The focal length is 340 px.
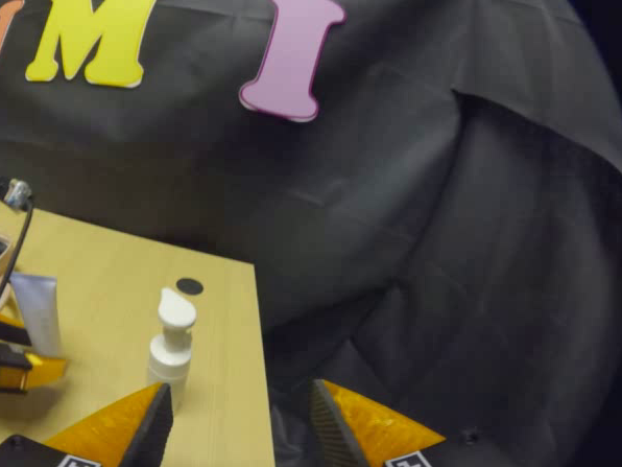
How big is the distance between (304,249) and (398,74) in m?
0.51

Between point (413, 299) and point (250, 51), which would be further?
point (413, 299)

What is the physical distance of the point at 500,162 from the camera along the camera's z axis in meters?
0.63

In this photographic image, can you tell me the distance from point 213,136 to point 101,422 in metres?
0.60

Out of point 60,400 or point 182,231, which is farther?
point 182,231

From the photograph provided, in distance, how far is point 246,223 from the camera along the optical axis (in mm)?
717

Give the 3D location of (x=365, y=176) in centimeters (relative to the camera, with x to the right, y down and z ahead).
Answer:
(12.8, -14.6, 72.9)

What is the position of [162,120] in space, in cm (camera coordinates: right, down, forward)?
(-28.1, -25.5, 55.6)

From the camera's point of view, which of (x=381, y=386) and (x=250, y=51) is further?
(x=381, y=386)

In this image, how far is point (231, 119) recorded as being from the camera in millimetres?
585

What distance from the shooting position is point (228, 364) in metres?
0.46

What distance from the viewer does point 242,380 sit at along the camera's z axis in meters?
0.44

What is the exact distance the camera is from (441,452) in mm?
70

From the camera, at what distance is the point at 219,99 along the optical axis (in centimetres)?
55.9

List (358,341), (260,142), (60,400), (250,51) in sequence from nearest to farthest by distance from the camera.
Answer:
(60,400), (250,51), (260,142), (358,341)

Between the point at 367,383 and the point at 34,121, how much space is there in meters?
1.12

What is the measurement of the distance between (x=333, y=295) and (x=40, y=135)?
2.824ft

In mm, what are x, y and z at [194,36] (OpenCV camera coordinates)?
(-200, -439, 495)

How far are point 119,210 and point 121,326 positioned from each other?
1.106 ft

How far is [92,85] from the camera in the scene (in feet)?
1.62

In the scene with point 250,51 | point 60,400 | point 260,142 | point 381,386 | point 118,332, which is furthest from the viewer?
point 381,386

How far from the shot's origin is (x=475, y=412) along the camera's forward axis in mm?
519

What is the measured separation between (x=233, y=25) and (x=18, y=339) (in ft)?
2.21
